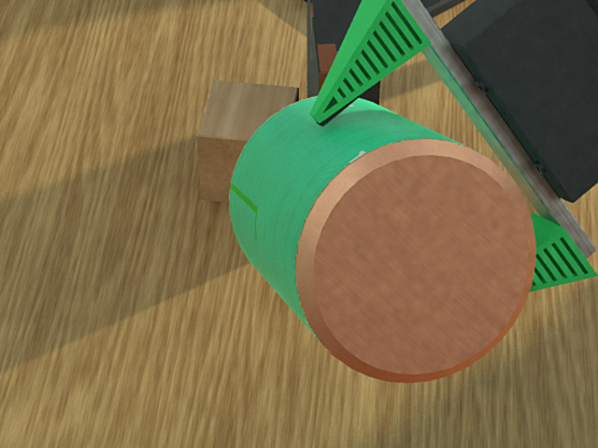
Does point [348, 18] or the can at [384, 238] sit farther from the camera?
I'd go with point [348, 18].

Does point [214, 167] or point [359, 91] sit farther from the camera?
I'd go with point [214, 167].

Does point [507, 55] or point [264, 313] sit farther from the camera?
I'd go with point [264, 313].

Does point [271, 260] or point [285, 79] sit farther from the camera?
I'd go with point [285, 79].

